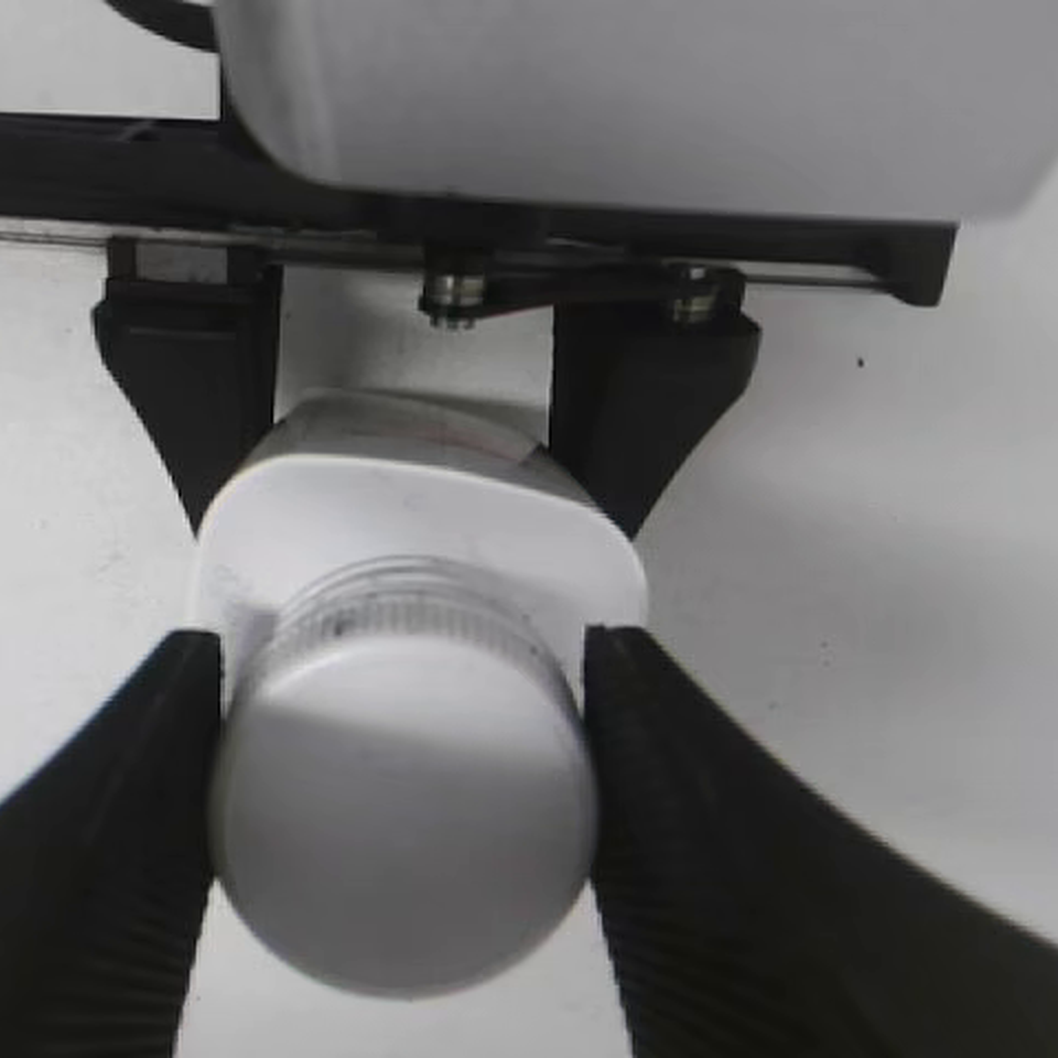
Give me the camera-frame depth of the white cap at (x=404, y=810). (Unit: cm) Around 10.4 cm.
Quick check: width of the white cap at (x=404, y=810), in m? Around 0.036 m.
